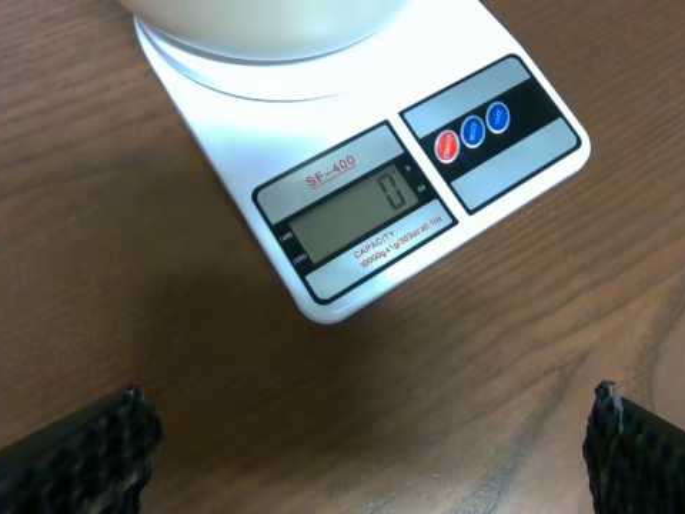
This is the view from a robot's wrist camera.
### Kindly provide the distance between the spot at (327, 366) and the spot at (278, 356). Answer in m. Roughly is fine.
About 0.02m apart.

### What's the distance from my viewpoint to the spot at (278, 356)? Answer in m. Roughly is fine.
Close to 0.19m.

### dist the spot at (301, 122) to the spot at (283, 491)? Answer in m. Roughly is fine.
0.15m or so.

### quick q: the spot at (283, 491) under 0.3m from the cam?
yes

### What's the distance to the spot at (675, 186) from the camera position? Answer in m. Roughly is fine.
It's 0.21m away.

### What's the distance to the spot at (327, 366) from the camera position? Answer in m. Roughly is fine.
That's 0.19m.

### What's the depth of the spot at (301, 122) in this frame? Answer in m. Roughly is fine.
About 0.20m.

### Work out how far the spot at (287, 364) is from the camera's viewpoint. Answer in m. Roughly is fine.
Looks like 0.19m.

